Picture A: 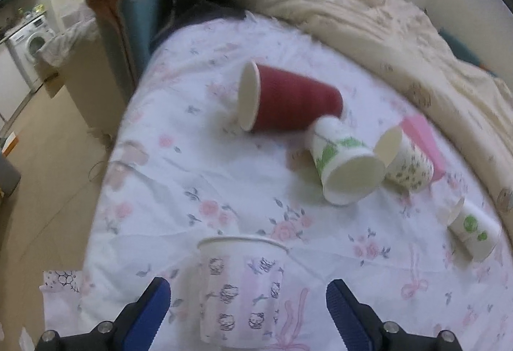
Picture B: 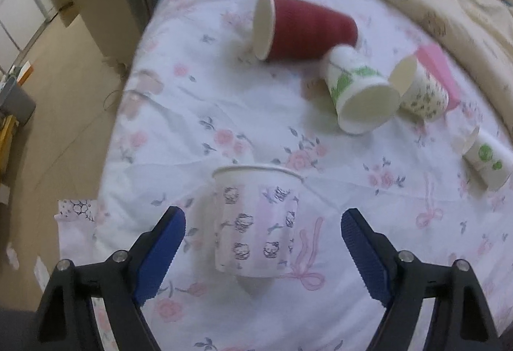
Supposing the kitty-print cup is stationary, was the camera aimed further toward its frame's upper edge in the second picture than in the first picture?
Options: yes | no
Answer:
no
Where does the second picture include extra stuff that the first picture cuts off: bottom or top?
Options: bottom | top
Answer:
bottom
